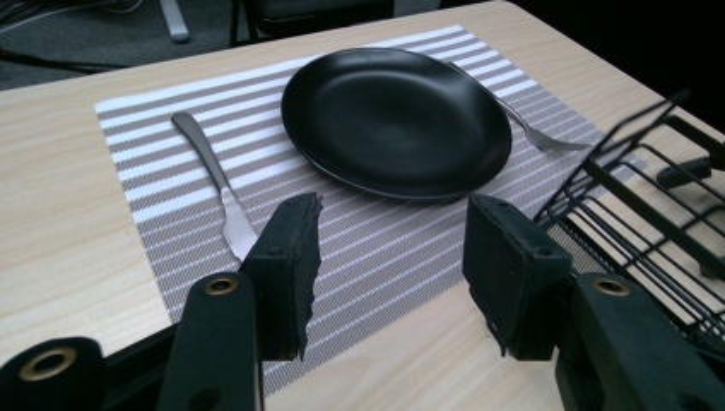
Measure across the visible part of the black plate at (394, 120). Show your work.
True size: about 20.6 cm
Edge pixels: (283, 101), (509, 146)
Size in pixels = sqrt((509 - 283)^2 + (146 - 101)^2) = 230 px
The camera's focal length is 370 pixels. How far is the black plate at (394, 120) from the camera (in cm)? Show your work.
Depth = focal length * true size / size in pixels = 370 * 20.6 / 230 = 33.1 cm
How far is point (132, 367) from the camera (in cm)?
6.2
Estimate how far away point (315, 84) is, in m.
0.36
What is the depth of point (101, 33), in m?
1.49
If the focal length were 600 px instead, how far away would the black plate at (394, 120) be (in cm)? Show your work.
Depth = focal length * true size / size in pixels = 600 * 20.6 / 230 = 53.7 cm
